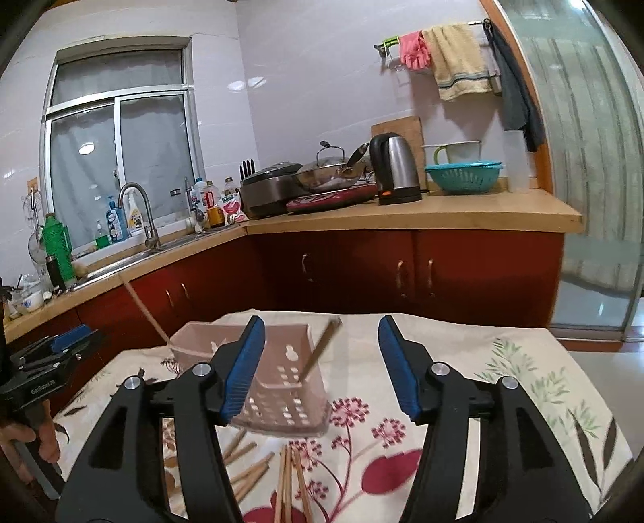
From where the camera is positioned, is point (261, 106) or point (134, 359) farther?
point (261, 106)

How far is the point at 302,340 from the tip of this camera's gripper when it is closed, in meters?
0.147

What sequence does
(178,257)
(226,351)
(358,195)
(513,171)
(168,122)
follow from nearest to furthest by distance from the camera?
(226,351), (513,171), (178,257), (358,195), (168,122)

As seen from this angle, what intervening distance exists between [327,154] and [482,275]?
68.4 cm

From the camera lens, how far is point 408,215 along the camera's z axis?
556mm

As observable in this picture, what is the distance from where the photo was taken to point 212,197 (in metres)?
1.273

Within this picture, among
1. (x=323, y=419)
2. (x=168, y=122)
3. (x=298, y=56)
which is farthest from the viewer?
(x=168, y=122)

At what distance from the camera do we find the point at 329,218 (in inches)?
28.25

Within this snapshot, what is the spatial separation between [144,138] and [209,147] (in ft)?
1.600

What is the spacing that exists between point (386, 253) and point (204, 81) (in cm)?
172.0

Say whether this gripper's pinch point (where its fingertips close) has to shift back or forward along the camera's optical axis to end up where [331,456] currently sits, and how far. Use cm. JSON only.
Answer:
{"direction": "forward", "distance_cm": 9.5}

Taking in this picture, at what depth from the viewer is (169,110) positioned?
1.281m

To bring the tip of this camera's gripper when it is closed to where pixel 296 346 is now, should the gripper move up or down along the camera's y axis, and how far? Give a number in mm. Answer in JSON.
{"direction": "down", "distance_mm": 65}

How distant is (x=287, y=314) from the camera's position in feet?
2.096

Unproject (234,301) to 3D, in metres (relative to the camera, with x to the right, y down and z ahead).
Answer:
(-0.372, 0.181, 1.002)

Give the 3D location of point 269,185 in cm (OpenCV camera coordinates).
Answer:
(-24.3, -33.6, 108.1)

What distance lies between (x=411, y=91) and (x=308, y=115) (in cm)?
63.8

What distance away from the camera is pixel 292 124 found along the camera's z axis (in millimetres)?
1390

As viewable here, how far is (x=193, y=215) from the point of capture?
126.6cm

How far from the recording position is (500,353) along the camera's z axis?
30.3cm

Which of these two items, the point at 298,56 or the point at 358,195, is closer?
the point at 358,195

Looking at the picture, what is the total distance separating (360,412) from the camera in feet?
0.935

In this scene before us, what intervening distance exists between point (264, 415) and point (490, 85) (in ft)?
3.886

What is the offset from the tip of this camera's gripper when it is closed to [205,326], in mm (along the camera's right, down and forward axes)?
(-157, 54, 169)

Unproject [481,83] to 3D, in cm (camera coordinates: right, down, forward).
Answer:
(61.2, -67.5, 62.1)

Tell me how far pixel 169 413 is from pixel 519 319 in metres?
0.660

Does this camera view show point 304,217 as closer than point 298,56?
Yes
